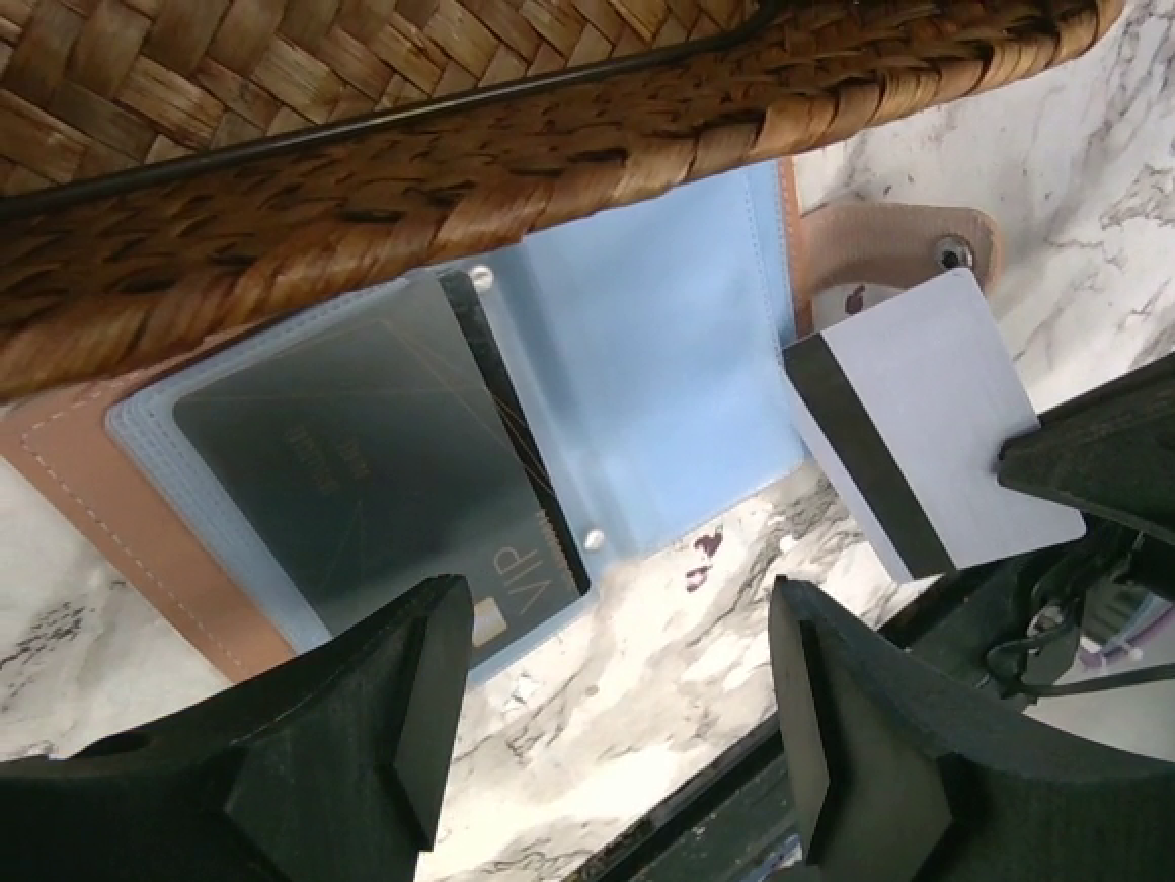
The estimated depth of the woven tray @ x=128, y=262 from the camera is 7.4 centimeters.
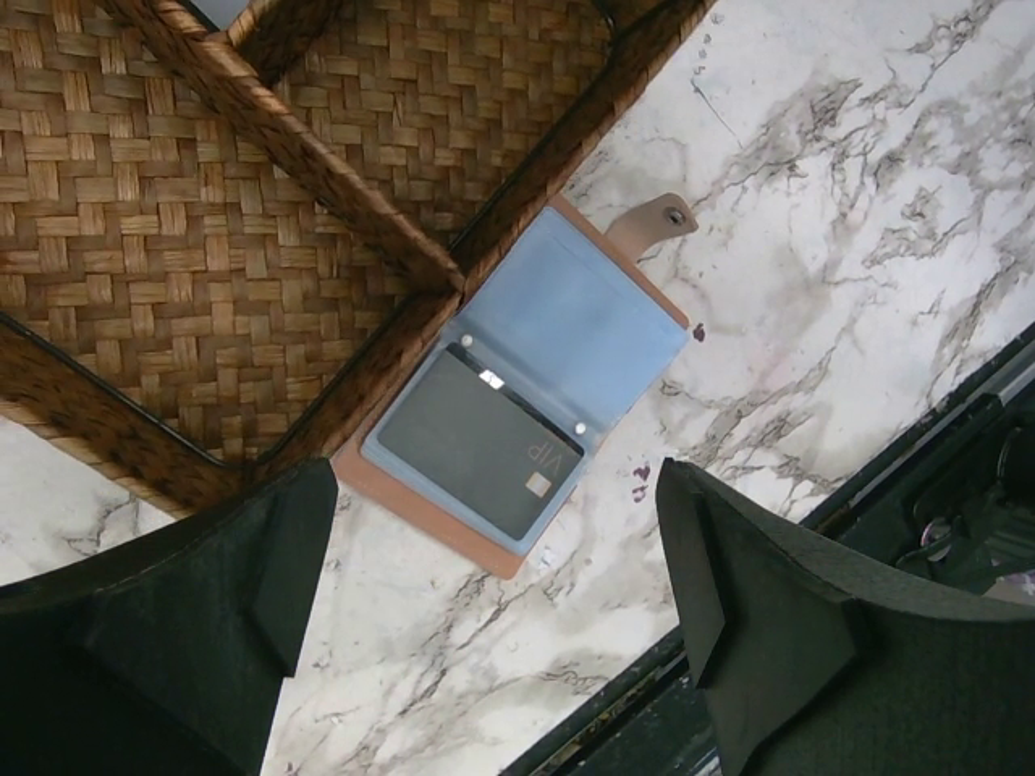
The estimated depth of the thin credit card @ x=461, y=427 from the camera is 28.1 centimeters.
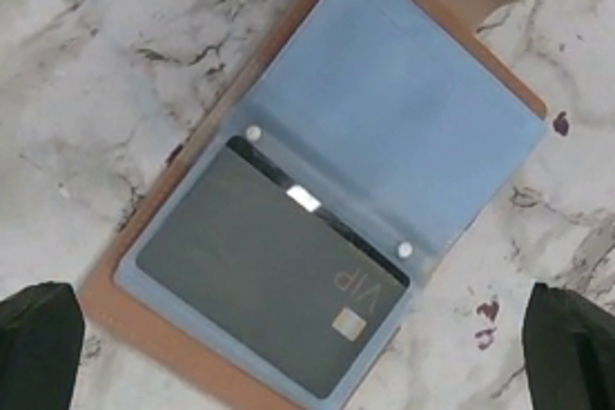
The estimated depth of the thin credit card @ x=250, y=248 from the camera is 29.5 centimeters.
